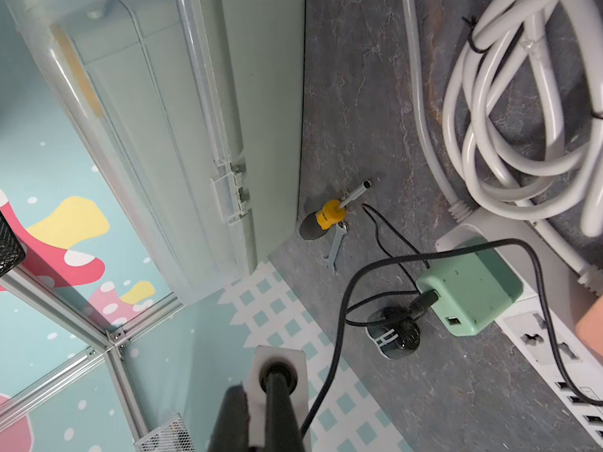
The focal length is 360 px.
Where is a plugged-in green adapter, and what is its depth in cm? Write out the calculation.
Pixel: (476, 284)
Opposite edges: (436, 313), (502, 258)
Span in pixels = √((502 - 436)² + (313 - 258)²) = 86 px
True span ≈ 5.1 cm
Distance from the camera = focal length × true span / span in pixels = 360 × 5.1 / 86 = 21.3 cm
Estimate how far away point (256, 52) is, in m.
0.306
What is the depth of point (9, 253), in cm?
34.1
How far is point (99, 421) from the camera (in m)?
0.782
